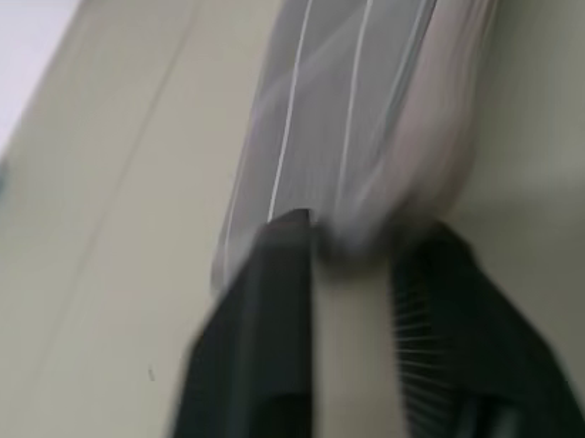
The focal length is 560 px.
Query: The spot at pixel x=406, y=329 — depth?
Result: approximately 77 mm
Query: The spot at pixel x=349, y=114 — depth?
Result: approximately 101 mm
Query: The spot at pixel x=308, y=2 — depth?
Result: approximately 158 mm
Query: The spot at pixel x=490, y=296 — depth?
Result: approximately 74 mm
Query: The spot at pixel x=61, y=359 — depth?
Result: approximately 246 mm
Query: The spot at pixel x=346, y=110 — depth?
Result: approximately 103 mm
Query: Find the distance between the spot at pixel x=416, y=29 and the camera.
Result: approximately 91 mm
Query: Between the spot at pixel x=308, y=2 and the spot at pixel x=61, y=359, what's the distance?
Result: approximately 183 mm
